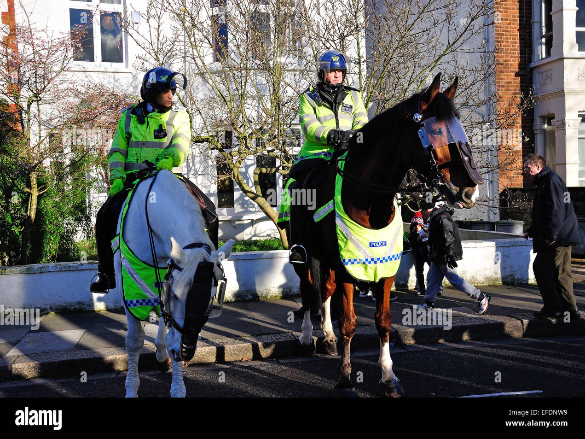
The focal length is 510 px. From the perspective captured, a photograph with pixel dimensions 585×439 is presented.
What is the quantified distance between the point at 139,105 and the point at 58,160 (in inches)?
192

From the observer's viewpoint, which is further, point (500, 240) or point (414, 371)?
point (500, 240)

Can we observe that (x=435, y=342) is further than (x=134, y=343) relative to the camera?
Yes

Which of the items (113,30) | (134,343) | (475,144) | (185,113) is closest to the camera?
(134,343)

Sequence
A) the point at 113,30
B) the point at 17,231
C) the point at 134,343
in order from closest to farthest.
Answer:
the point at 134,343
the point at 17,231
the point at 113,30

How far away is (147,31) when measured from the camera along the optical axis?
1300cm

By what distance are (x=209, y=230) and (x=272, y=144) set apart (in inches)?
208

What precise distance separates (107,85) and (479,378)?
37.6ft

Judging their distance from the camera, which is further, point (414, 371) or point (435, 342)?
point (435, 342)

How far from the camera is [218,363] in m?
6.12

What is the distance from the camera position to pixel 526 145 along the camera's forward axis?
49.5 ft

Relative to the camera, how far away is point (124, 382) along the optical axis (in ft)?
18.1

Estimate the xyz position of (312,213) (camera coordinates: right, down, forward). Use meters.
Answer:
(0.21, -0.06, 5.23)

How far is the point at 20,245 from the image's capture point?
8.97m

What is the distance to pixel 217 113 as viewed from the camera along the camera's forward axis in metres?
11.3

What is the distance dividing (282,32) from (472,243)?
537 cm

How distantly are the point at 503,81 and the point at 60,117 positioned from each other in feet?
39.0

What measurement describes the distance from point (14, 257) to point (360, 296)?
20.4 feet

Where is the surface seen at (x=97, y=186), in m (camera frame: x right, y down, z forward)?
(-4.21, -0.72, 10.94)

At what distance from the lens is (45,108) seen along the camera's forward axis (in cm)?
1068

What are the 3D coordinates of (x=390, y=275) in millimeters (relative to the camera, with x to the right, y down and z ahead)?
(910, 519, 4674)

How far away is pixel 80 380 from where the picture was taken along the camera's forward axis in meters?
5.61

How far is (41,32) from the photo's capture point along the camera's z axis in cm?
1184
